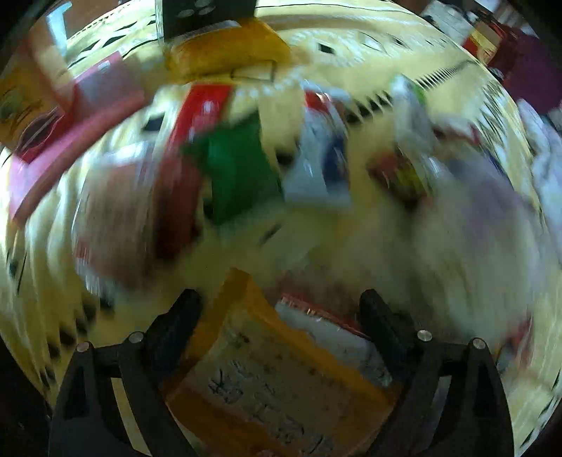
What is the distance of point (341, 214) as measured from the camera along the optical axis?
0.12 meters

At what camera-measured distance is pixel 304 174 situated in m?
0.12

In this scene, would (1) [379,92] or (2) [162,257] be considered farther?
(1) [379,92]

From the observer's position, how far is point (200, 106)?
0.414 ft

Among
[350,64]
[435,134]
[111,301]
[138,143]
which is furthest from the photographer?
[350,64]

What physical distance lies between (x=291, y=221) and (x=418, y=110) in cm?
16.2

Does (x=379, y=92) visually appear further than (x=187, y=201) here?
Yes

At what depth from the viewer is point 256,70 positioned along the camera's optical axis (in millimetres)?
141

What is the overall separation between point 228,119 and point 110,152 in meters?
0.09

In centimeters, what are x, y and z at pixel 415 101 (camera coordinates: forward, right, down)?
(14.7, 13.0, -12.8)

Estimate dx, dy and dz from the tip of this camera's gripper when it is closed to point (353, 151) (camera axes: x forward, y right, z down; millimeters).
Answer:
(3, 48, -92)

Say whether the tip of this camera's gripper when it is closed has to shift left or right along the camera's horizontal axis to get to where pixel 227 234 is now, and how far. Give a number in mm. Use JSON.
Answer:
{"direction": "left", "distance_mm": 28}

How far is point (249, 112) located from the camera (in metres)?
0.13

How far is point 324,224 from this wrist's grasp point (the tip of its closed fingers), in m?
0.05

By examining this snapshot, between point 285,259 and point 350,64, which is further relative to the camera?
point 350,64

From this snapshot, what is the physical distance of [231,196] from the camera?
0.11 meters

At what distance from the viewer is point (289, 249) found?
0.11m

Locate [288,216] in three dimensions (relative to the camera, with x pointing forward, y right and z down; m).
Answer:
(0.115, 0.004, -0.010)

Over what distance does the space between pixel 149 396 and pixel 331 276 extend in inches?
3.80

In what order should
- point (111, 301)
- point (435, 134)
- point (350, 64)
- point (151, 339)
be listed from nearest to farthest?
point (151, 339)
point (111, 301)
point (435, 134)
point (350, 64)

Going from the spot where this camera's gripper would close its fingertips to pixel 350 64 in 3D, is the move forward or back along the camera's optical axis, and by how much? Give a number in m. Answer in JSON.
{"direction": "forward", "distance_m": 0.030}

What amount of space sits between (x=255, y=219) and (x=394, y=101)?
15.9 centimetres

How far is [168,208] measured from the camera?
10.6cm

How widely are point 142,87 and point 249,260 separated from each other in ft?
0.58

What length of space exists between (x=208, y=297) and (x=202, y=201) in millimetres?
50

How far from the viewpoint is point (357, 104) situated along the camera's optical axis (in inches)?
5.70

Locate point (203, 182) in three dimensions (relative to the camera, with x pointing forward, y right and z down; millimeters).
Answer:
(112, -43, -29)
